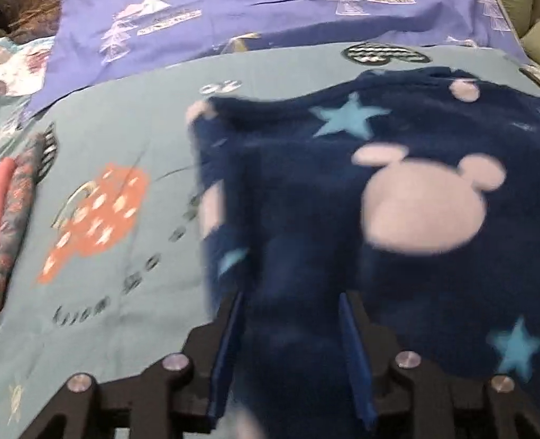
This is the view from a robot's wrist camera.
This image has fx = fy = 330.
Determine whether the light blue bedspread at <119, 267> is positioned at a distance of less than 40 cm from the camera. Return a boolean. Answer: True
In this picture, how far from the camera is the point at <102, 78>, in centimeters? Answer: Estimated at 58.6 cm.
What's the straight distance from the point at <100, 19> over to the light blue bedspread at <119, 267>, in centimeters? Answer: Roughly 89.5 cm in a straight line.
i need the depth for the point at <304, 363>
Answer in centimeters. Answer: Estimated at 10.9 cm.
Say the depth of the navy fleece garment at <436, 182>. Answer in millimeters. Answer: Estimated at 151 mm.
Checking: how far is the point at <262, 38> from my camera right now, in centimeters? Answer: Approximately 59.7 cm.
